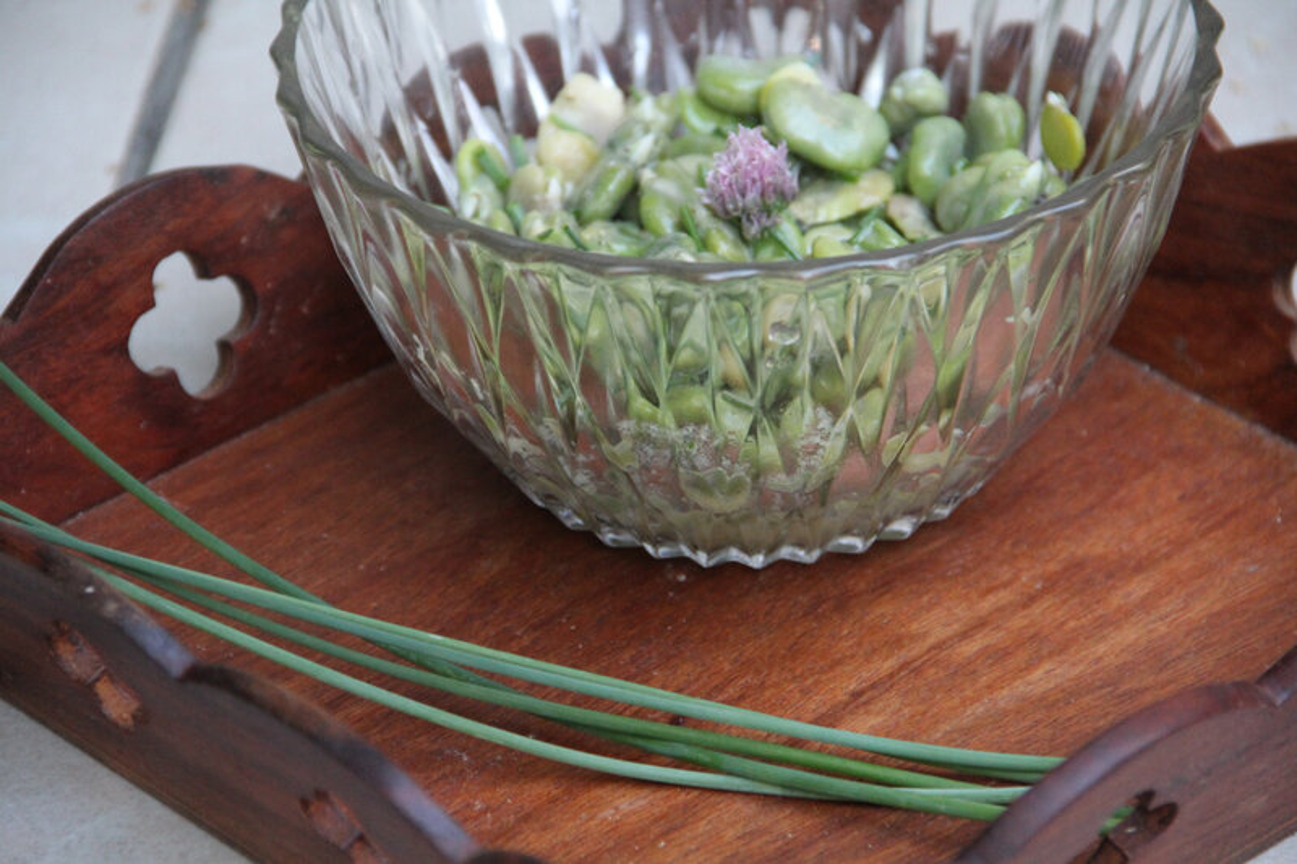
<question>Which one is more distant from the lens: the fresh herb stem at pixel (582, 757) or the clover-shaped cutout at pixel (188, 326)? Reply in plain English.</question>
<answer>The clover-shaped cutout sits farther back.</answer>
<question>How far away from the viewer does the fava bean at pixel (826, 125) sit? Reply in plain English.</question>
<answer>The depth is 551 mm.</answer>
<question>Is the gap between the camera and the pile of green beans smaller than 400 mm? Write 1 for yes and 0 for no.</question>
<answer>0</answer>
